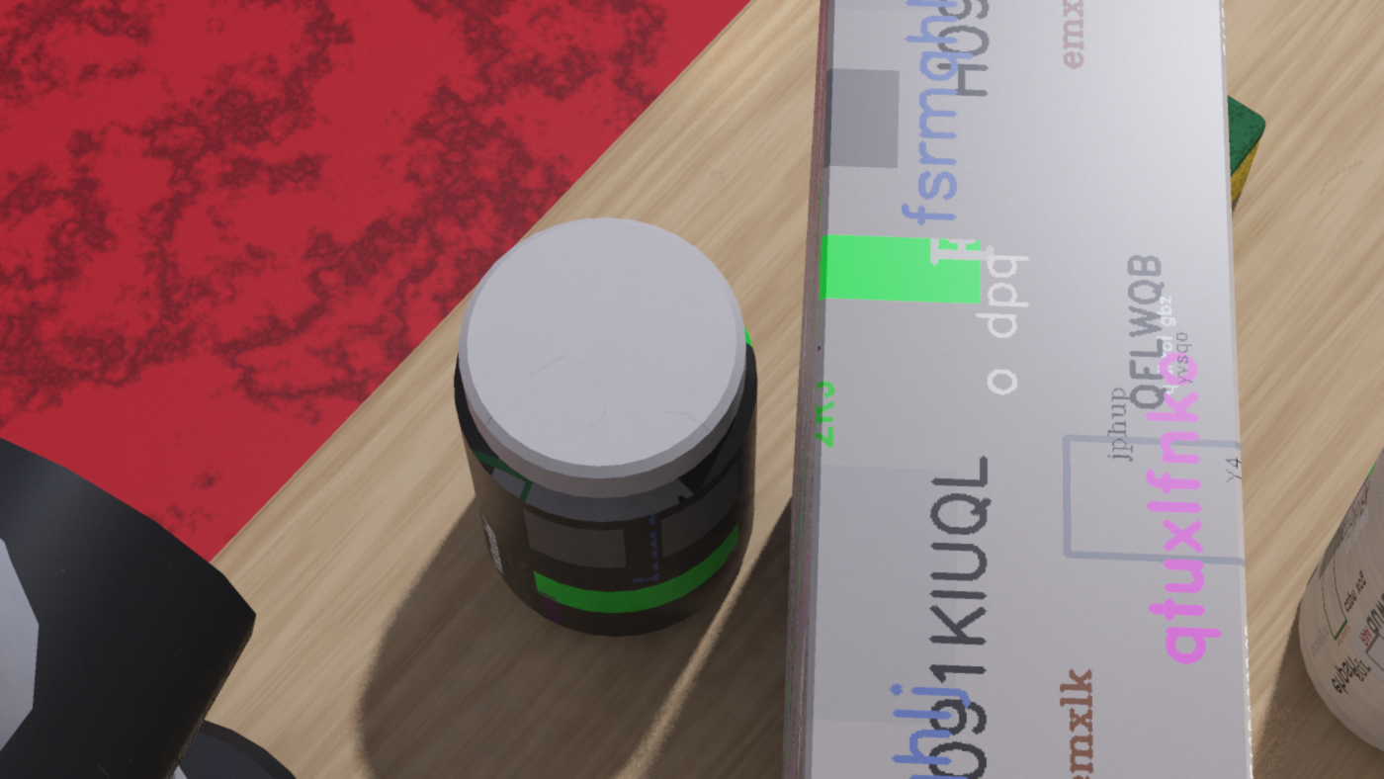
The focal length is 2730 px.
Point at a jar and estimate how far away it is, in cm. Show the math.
Position in the image: (609, 424)
Edges: (468, 459), (756, 393)
Apparent size = sqrt((756 - 468)**2 + (459 - 393)**2) = 295 px
Actual size ~ 6.4 cm
Distance = focal length * actual size / apparent size = 2730 * 6.4 / 295 = 59.2 cm
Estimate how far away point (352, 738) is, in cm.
64.9
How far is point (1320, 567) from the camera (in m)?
0.633
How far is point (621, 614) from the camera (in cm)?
63.8
